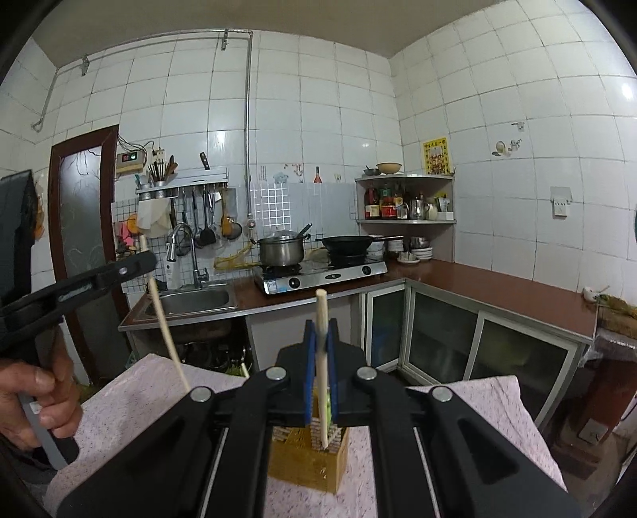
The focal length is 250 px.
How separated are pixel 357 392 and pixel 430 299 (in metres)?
1.341

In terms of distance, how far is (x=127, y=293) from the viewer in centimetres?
124.2

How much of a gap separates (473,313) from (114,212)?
2.111 meters

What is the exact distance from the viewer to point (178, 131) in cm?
121.8

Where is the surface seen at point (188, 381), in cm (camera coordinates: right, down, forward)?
(-34.7, 31.5, 52.5)

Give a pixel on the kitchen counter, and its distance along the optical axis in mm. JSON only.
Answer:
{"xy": [498, 287], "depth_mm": 1051}

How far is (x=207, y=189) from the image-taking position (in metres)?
1.318

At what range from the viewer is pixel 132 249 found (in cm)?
111.2

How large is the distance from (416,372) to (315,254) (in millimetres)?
1046

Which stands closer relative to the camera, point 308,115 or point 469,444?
point 469,444

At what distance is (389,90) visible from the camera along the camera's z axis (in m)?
1.808

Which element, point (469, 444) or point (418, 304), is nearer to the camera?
point (469, 444)

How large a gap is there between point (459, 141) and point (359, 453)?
187.0cm

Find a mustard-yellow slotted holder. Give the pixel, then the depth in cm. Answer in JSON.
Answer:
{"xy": [307, 458], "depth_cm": 24.3}

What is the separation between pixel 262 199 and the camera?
1.528 m

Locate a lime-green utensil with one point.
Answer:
(323,407)

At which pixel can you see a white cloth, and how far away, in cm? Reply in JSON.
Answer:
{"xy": [131, 399], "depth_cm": 40.3}

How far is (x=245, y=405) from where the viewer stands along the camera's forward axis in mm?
63

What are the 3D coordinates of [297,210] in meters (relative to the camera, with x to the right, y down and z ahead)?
(-0.154, -0.360, 1.655)

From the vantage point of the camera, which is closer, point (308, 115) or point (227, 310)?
point (227, 310)

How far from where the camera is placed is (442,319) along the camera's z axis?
1205 millimetres
